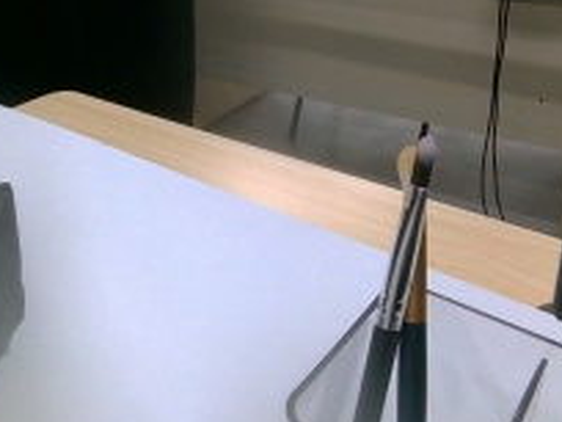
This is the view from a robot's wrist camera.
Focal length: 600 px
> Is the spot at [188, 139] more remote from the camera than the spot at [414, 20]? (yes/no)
no
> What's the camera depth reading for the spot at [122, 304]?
31.8 cm
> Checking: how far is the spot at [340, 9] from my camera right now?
150.0 cm
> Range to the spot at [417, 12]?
140.4 cm
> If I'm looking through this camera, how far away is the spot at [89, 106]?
60.3 cm
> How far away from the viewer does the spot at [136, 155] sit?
46.0 cm
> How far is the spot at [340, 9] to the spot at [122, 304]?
132.8 cm
